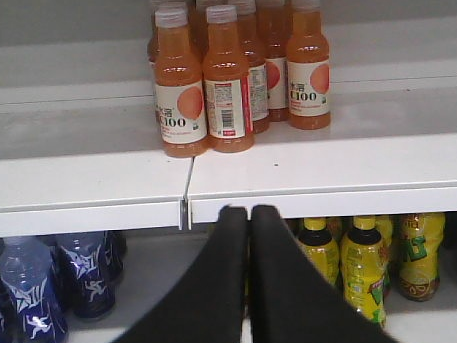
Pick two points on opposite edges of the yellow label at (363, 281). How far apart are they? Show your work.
Actual size: about 5.4 cm
Edge pixels: (344, 281), (383, 281)
Apparent size = 383 - 344 = 39 px
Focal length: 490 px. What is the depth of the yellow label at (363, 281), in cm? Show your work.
Depth = focal length * actual size / apparent size = 490 * 5.4 / 39 = 67.8 cm
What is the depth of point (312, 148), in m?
0.69
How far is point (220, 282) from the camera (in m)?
0.08
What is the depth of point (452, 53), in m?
0.87
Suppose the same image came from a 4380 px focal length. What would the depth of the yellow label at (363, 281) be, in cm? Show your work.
Depth = focal length * actual size / apparent size = 4380 * 5.4 / 39 = 606.5 cm
